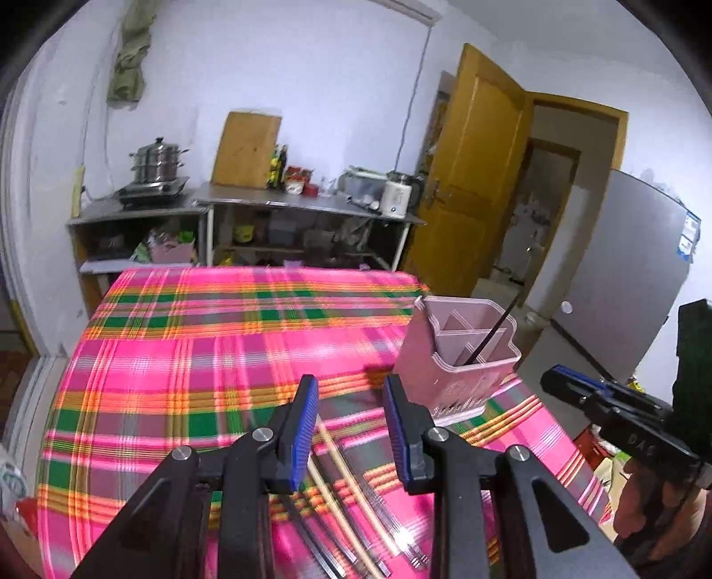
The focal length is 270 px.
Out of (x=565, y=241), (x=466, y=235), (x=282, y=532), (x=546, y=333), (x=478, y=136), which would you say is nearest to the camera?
(x=282, y=532)

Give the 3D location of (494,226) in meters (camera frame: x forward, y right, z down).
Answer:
(1.839, 1.093, -0.653)

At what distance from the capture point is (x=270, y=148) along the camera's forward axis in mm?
1266

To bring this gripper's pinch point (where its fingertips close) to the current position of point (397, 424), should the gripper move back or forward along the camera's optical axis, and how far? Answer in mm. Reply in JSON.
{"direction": "back", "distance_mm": 45}

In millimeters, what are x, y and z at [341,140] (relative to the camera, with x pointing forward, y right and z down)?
(1435, -69, -1045)

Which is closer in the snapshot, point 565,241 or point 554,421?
point 554,421

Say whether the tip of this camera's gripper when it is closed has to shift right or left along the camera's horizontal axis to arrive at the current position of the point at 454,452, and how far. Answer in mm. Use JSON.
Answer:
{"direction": "right", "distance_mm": 30}

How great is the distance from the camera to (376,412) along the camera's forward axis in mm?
334

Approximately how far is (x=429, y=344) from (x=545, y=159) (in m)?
3.707

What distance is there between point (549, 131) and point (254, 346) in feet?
11.942

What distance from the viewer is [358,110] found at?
1.351 m

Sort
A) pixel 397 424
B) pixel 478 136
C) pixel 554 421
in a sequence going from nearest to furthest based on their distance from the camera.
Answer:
1. pixel 397 424
2. pixel 554 421
3. pixel 478 136

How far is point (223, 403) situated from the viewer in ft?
0.945

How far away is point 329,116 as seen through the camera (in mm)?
1319

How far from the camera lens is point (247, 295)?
49.2cm

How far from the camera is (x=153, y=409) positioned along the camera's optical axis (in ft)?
0.801

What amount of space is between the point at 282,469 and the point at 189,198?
1.338 m

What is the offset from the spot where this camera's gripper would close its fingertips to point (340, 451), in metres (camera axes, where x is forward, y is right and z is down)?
(0.146, -0.013, 0.121)

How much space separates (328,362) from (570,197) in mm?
3164

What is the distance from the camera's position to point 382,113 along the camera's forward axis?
1406mm

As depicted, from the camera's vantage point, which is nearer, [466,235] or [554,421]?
[554,421]

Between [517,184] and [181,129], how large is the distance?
3.623 metres

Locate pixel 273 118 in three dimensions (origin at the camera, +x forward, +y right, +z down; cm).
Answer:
(118.5, -43.7, -106.3)

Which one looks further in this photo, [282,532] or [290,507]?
[290,507]

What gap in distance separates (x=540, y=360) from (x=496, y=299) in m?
1.889

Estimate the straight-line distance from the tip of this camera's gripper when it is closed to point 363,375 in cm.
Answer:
26.4

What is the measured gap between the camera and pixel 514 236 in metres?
3.250
